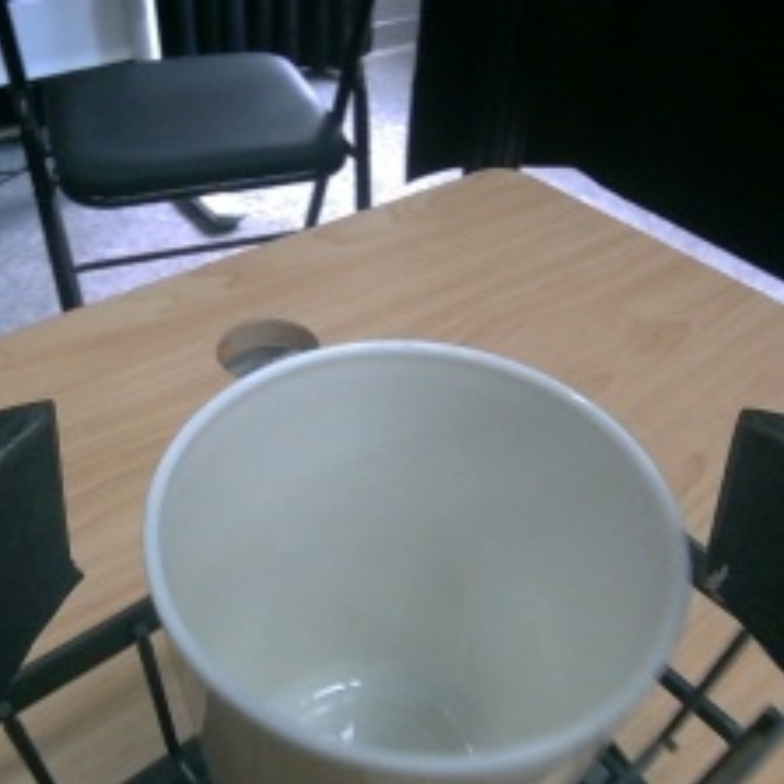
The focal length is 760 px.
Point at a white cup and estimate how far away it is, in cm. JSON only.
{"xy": [418, 565], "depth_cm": 15.2}
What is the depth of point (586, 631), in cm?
12.2
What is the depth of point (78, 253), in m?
1.53
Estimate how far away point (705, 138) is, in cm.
118.0
